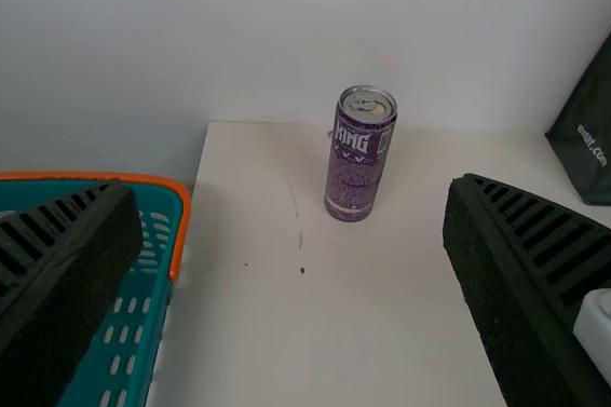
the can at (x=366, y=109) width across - 0.055 metres
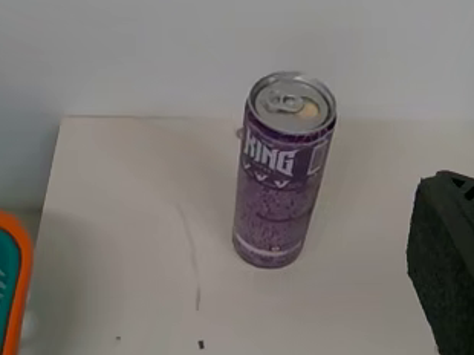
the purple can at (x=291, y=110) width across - 0.052 metres
